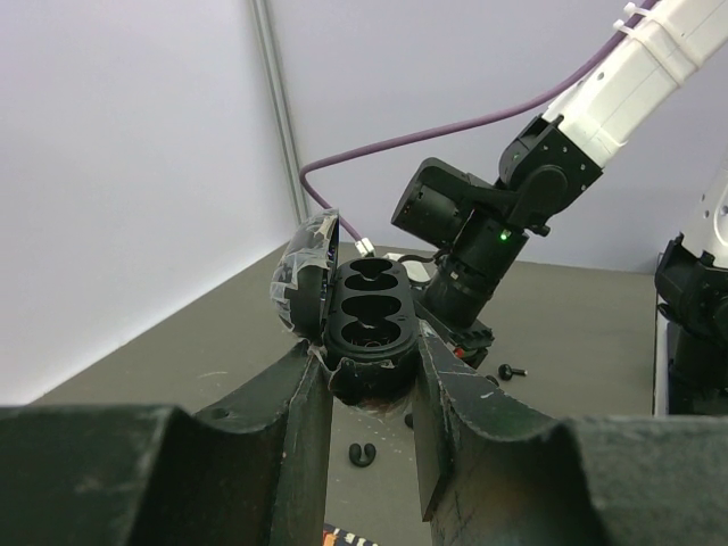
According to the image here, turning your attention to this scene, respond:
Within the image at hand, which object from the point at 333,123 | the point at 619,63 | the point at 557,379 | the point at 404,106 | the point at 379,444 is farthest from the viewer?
the point at 333,123

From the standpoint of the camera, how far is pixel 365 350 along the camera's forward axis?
0.110 meters

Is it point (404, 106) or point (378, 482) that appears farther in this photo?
point (404, 106)

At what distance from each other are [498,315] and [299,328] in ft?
1.846

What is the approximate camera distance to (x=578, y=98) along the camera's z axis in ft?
1.126

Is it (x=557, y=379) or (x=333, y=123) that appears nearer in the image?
(x=557, y=379)

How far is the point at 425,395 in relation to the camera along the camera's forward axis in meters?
0.094

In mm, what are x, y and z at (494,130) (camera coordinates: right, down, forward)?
(212, -245, 757)

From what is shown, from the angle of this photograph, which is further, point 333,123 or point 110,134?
point 333,123

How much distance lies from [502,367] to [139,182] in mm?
621

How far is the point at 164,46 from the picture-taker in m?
0.723

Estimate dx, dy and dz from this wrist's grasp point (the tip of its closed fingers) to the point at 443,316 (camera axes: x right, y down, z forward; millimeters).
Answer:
(68, 21, 270)

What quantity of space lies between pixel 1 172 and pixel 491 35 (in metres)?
0.722

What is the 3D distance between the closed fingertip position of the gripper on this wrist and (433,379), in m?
0.056

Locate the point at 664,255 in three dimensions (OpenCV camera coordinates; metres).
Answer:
(0.297, -0.018, 0.442)

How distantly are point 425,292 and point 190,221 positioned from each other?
1.794 feet

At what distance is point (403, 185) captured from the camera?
0.895 m

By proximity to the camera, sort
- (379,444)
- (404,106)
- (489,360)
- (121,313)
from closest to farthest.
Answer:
(379,444) < (489,360) < (121,313) < (404,106)

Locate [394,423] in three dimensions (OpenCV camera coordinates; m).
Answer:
(0.026, 0.161, 0.475)

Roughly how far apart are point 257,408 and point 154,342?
0.690 meters

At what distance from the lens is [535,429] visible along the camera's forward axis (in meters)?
0.063

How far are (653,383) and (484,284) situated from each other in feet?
0.794

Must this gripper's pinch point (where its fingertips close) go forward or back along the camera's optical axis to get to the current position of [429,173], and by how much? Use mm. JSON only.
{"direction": "forward", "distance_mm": 229}

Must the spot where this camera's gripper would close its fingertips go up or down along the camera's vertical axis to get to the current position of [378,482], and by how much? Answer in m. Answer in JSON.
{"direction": "down", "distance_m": 0.176}

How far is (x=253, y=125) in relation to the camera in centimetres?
91.0

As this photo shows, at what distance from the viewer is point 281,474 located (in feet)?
0.198

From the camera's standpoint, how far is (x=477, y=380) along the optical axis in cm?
9.5
